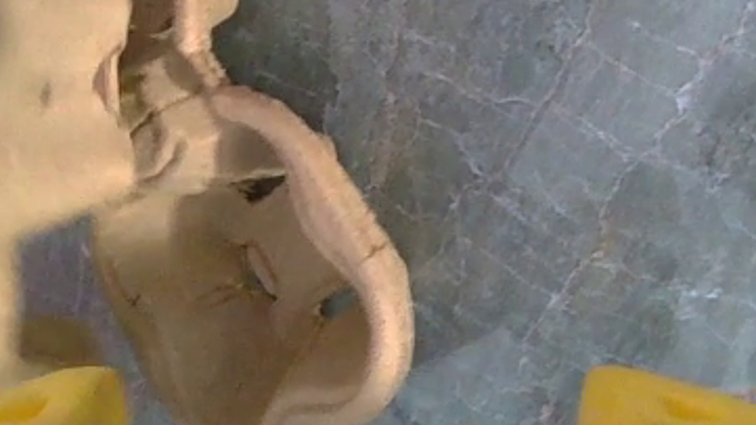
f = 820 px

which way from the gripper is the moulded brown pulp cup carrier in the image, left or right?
left
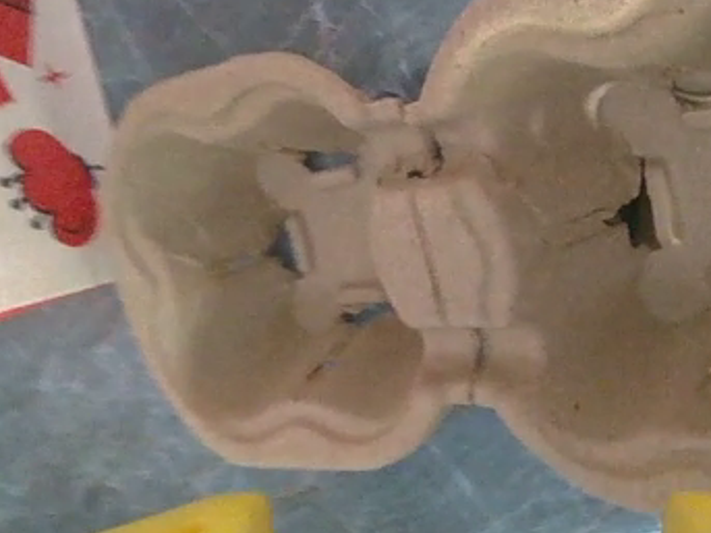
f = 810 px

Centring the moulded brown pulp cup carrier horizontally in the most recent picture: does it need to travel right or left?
left
